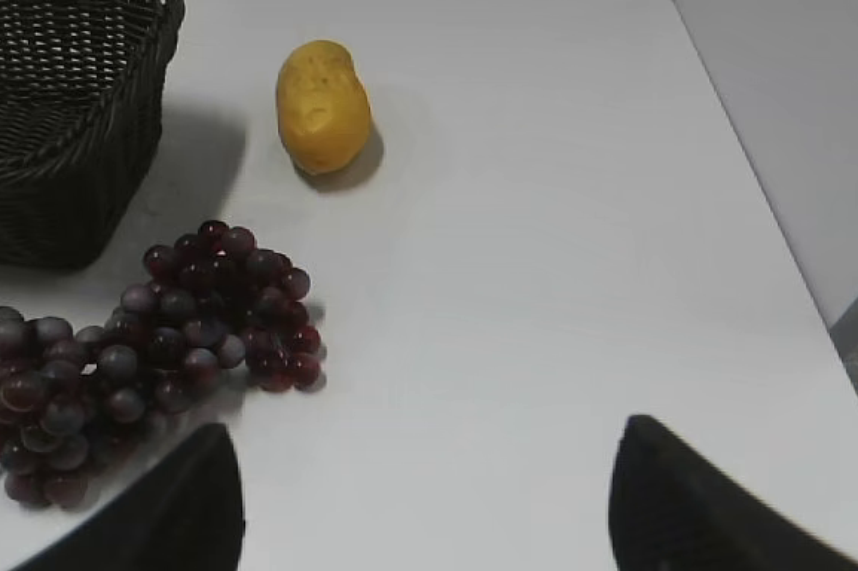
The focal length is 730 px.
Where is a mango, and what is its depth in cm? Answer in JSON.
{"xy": [321, 106], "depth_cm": 43.8}
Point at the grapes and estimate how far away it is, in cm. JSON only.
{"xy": [139, 350], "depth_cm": 31.1}
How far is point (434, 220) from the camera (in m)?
0.44
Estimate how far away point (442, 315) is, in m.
0.39
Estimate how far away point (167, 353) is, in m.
0.31
